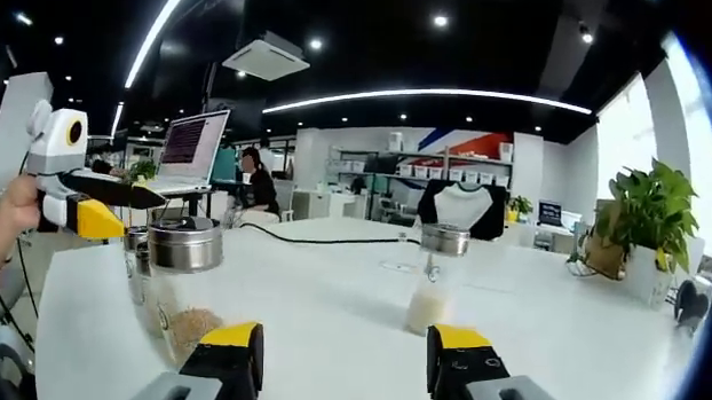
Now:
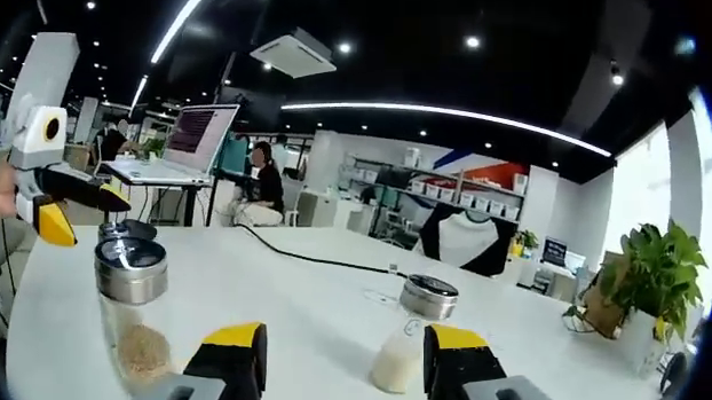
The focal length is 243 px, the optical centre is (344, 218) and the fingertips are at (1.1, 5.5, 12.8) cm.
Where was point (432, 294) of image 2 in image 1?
[447, 232]
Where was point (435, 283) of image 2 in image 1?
[448, 226]
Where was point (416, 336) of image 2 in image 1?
[439, 281]
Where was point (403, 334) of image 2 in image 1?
[427, 282]
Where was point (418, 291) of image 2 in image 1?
[434, 231]
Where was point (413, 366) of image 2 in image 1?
[445, 306]
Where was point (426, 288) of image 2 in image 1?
[441, 228]
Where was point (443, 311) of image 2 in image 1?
[460, 245]
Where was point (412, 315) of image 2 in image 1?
[433, 257]
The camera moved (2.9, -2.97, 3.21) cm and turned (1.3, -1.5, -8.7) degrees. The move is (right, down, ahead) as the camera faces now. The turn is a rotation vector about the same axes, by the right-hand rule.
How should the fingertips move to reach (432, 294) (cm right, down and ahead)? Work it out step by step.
In image 1: (447, 232)
Lens distortion: too large to triangulate
Depth by eye ≈ 18.9 cm
Right of the camera ≈ 7.4 cm
Down from the camera ≈ 6.5 cm
Offset = (right, down, depth) - fingertips = (7.4, 6.5, 18.9) - (1.1, 5.5, 12.8) = (6.3, 1.0, 6.1) cm
Is that point where the fingertips would close? no
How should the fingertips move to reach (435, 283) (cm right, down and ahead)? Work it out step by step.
In image 1: (448, 226)
Lens distortion: too large to triangulate
Depth by eye ≈ 21.6 cm
Right of the camera ≈ 8.7 cm
Down from the camera ≈ 6.3 cm
Offset = (right, down, depth) - fingertips = (8.7, 6.3, 21.6) - (1.1, 5.5, 12.8) = (7.6, 0.8, 8.8) cm
Is that point where the fingertips would close? no
